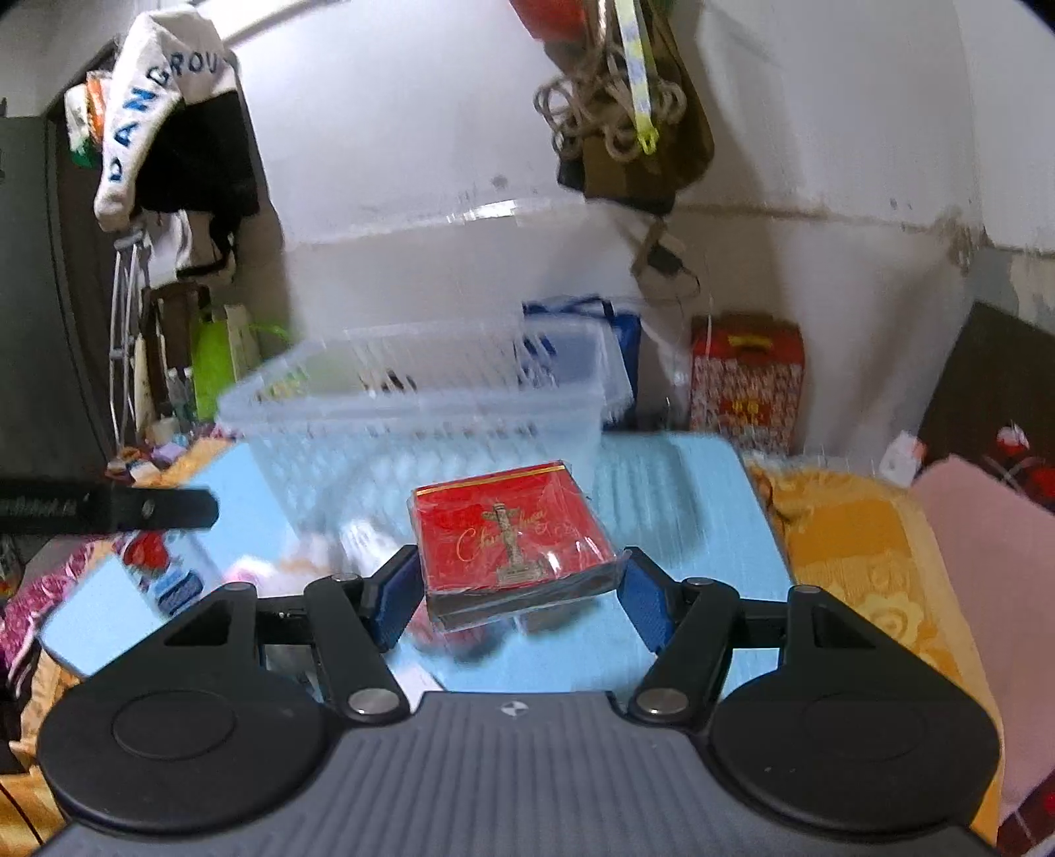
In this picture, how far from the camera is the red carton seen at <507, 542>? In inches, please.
About 5.4in
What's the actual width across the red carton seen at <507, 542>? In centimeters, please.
About 5.2cm
